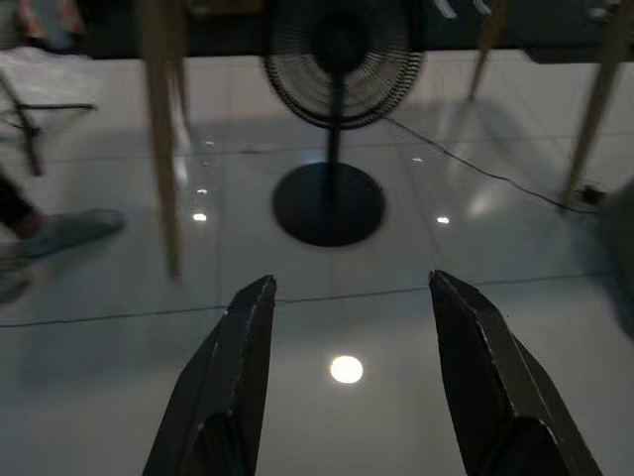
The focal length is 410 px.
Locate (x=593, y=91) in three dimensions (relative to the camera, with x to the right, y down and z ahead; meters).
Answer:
(0.610, -0.337, 0.888)

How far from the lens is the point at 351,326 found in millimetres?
878

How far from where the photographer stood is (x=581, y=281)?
965mm

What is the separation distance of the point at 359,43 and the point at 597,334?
2.613 ft

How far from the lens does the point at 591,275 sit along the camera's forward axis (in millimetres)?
981

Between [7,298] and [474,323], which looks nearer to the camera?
[474,323]

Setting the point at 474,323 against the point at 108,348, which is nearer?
the point at 474,323

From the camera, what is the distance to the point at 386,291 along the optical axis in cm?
94.1

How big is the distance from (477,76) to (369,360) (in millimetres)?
1141

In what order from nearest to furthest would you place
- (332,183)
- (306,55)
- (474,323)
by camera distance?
(474,323) < (306,55) < (332,183)

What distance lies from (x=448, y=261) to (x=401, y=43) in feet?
1.695

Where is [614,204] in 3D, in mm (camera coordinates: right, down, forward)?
(753, -97, 1020)

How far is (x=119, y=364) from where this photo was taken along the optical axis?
0.827 m

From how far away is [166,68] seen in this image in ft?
2.248

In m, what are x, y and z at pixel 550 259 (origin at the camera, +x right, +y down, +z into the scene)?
(0.580, 0.043, 1.008)

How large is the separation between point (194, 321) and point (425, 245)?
593 mm

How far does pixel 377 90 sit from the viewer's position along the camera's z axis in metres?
0.808

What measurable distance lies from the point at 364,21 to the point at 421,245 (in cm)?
54.2

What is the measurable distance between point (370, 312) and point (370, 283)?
0.084m

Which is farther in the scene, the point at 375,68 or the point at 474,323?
the point at 375,68

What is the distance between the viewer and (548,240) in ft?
3.440

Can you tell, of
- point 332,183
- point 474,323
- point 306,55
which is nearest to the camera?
point 474,323

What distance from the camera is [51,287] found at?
94.0 cm
